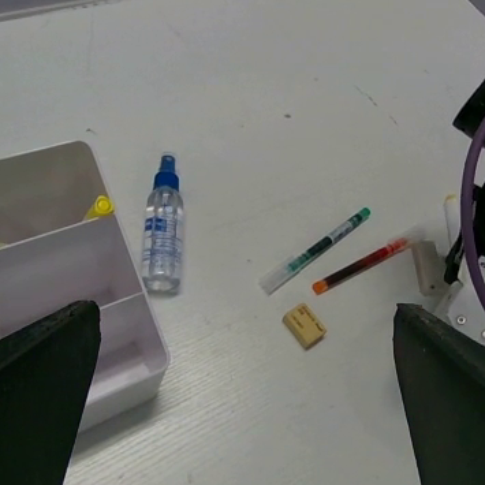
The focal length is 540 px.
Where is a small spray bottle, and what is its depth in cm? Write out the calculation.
Location: (160, 224)
Edges: (143, 223), (183, 225)
Span in the image = √((183 − 143)² + (225 − 223)²) = 40 px
True span ≈ 3.4 cm
Depth = focal length × true span ÷ span in the image = 540 × 3.4 ÷ 40 = 45.9 cm
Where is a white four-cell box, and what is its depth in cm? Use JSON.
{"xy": [55, 269], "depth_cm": 36.9}
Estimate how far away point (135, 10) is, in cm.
61.3
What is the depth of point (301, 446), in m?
0.415
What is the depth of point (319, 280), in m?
0.491
